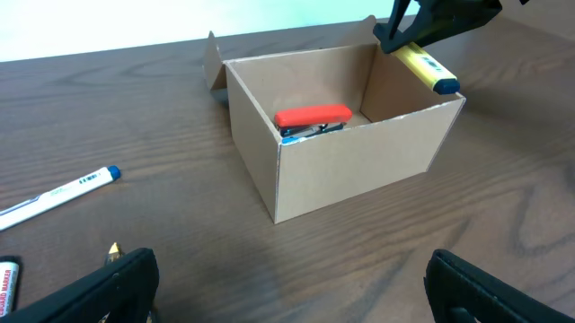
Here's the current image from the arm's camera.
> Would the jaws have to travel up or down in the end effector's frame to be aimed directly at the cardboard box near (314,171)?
down
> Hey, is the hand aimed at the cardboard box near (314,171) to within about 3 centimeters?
no
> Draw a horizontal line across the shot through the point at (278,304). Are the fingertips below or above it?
above
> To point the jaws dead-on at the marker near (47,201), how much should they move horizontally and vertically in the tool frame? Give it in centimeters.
left: 21.9 centimeters / down: 7.5 centimeters
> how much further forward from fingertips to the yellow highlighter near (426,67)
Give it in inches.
~7.6 inches
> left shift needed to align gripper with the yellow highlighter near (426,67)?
no
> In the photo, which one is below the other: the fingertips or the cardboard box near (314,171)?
the fingertips
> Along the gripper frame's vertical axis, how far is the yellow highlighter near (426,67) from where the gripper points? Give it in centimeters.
up: 3.5 centimeters
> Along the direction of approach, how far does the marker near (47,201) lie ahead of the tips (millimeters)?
~148 millimeters
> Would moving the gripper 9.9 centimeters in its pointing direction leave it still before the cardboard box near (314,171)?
yes
